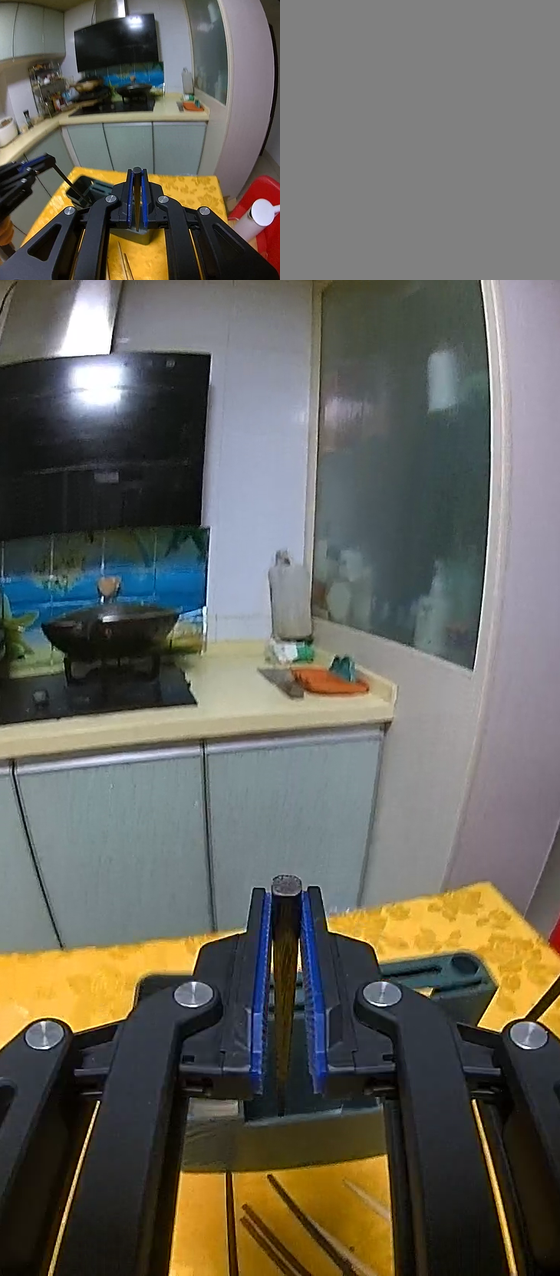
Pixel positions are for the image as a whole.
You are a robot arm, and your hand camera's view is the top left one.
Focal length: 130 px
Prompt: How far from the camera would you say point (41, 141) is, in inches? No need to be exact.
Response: I'd say 32 inches.

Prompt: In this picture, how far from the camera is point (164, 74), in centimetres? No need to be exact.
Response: 121 centimetres, roughly.

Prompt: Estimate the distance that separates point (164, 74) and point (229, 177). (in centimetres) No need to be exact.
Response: Close to 109 centimetres.

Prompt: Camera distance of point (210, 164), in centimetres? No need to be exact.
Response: Somewhere near 76 centimetres.

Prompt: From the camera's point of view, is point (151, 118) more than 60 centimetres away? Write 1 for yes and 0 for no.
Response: 1

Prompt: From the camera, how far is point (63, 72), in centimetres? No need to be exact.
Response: That's 129 centimetres.

